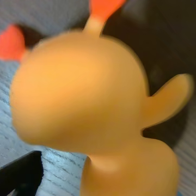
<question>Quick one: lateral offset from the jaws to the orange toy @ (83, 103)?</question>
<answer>left: 1.4 cm</answer>
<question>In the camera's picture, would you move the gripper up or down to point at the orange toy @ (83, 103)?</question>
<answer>up</answer>
